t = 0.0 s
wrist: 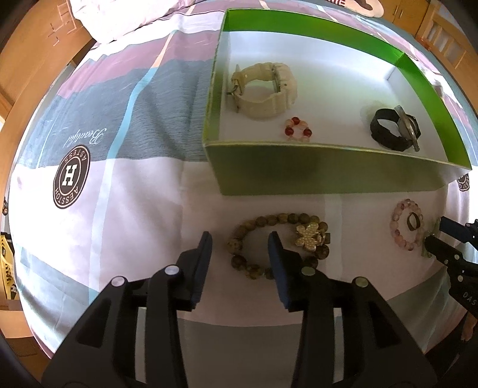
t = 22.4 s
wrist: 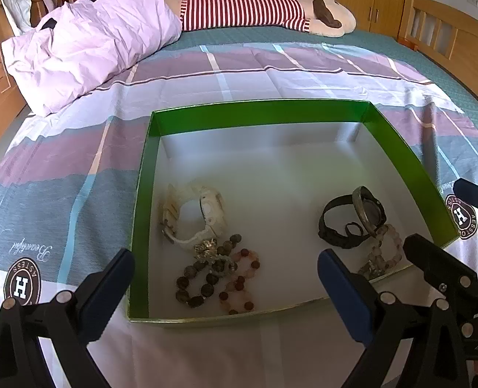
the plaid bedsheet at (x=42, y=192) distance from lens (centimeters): 24
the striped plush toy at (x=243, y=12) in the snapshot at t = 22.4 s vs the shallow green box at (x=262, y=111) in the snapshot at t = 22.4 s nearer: shallow green box
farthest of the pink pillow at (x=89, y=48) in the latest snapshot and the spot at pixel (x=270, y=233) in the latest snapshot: pink pillow at (x=89, y=48) in the latest snapshot
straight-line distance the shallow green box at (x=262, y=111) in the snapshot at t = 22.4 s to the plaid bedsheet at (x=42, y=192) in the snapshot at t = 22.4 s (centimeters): 33
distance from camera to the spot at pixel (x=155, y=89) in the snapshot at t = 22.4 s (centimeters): 40
